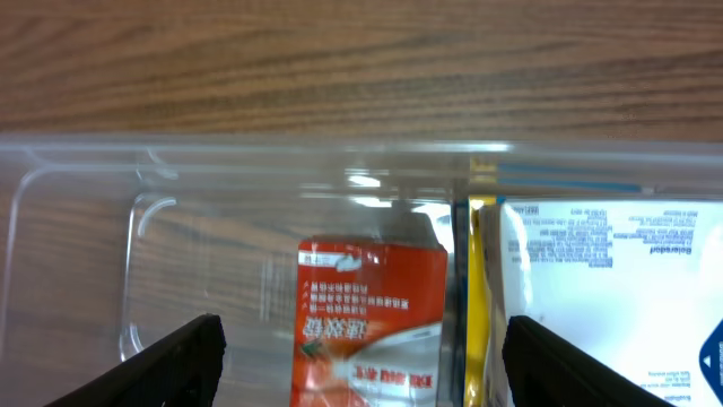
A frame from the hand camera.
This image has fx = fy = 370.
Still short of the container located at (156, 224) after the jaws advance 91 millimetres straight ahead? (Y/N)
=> Y
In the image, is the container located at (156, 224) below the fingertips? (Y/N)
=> N.
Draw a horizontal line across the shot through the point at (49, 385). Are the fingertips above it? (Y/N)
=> Y.
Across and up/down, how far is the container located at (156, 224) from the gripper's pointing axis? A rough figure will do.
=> Shift 127 millimetres to the left and 36 millimetres down.
